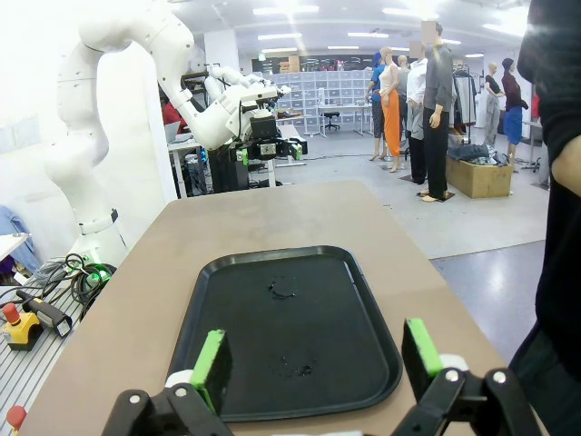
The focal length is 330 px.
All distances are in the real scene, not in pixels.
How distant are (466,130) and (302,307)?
4.502 meters

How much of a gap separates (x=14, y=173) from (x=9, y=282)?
0.789m

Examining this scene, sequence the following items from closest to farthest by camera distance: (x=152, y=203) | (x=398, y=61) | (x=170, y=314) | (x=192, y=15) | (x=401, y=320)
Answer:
(x=401, y=320)
(x=170, y=314)
(x=152, y=203)
(x=398, y=61)
(x=192, y=15)

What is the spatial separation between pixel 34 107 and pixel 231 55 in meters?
4.706

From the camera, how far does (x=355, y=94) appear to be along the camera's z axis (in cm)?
567.6

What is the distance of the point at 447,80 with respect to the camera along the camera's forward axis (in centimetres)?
249.9

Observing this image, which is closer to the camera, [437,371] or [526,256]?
[437,371]

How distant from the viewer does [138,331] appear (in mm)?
422

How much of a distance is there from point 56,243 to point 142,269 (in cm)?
194.4

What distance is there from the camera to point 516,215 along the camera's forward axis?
2.527 meters

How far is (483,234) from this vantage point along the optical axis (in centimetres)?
231.8

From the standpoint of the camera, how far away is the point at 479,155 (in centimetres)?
306.4

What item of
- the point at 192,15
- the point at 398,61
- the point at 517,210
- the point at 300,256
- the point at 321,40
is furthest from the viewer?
the point at 321,40

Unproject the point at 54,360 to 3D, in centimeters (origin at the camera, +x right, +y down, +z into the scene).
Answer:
(-47.8, 27.3, 53.0)

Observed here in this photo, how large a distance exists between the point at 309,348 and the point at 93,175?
2.272 ft

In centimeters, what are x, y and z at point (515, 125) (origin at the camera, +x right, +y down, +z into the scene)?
(300.0, -133.6, 342.9)

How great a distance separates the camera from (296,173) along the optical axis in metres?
4.414

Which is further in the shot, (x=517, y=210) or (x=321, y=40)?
(x=321, y=40)

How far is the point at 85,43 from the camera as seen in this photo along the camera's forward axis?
0.584m

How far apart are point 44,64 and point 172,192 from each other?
1213mm

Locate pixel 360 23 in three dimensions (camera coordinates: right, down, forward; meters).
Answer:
(1.392, -3.745, 5.137)

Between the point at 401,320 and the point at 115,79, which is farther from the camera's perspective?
the point at 115,79

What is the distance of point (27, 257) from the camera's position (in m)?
1.849
